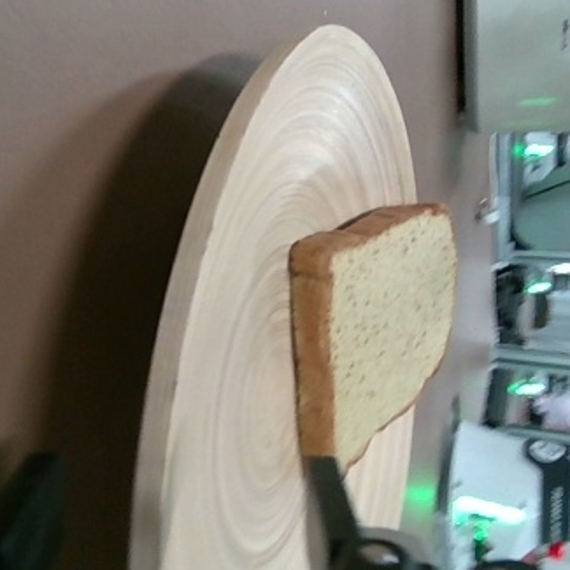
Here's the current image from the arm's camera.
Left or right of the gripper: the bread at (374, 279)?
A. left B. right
B

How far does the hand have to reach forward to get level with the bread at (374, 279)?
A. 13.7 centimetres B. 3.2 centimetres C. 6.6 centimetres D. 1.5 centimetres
A

